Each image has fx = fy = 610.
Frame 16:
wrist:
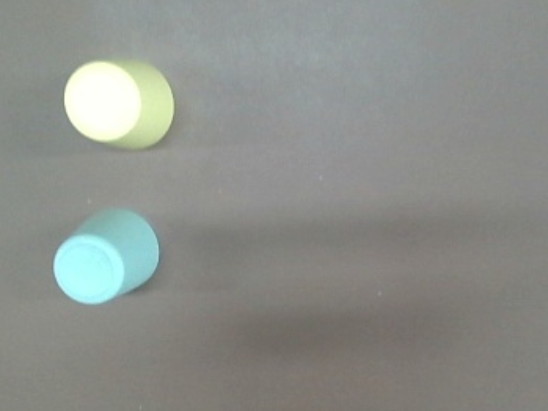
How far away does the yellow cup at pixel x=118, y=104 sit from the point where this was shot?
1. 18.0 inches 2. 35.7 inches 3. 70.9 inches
1
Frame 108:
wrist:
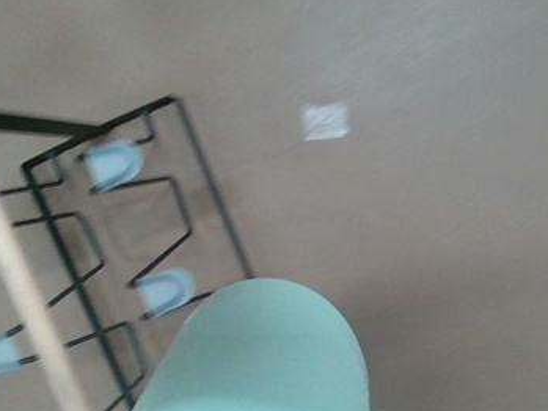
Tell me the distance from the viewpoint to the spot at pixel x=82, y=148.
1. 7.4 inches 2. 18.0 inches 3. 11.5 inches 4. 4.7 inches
2
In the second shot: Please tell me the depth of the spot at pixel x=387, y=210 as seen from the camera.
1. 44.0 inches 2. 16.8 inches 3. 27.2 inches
2
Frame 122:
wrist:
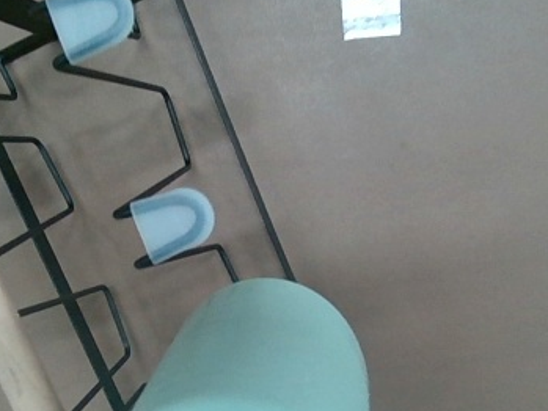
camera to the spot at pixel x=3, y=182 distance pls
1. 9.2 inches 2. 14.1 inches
2
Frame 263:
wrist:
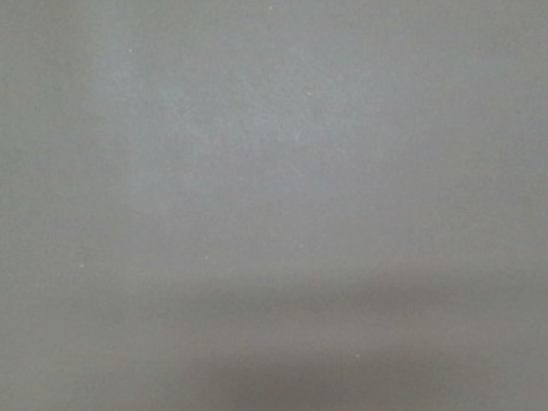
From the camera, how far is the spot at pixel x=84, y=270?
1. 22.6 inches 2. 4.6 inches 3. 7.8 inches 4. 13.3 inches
1
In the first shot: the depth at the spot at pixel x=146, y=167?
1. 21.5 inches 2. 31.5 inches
1
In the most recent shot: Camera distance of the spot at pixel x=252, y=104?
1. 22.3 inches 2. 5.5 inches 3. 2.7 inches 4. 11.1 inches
1
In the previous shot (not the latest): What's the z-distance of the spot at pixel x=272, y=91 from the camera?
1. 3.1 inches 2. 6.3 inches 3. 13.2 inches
3
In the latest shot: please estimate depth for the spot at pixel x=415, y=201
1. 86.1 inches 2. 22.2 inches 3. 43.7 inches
2
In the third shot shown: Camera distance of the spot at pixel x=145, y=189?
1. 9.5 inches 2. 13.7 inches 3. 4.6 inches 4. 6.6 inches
2
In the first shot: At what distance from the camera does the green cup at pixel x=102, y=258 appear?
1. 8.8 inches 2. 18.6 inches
2
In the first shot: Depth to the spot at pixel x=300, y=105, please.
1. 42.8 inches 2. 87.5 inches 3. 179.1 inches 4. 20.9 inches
4
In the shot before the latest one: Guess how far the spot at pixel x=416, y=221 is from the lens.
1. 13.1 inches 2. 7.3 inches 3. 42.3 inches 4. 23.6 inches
1
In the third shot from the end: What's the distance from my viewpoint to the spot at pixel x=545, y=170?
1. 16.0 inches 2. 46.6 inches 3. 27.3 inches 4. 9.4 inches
1
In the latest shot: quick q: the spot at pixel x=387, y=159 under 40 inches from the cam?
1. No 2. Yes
2
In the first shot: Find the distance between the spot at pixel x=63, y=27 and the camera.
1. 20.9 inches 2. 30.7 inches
1
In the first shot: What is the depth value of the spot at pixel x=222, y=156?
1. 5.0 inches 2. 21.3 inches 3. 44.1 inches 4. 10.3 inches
2
